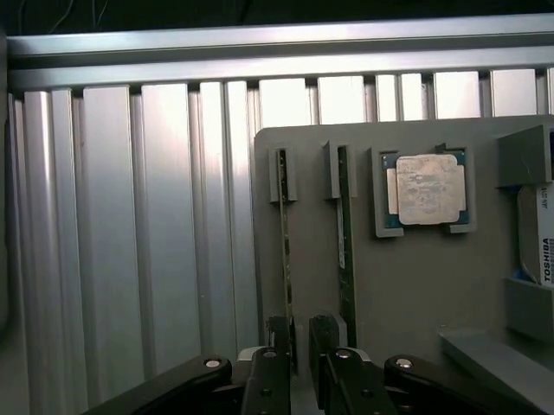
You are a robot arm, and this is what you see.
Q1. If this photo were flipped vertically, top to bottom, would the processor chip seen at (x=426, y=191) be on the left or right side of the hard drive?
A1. left

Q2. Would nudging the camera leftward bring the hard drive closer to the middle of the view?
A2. no

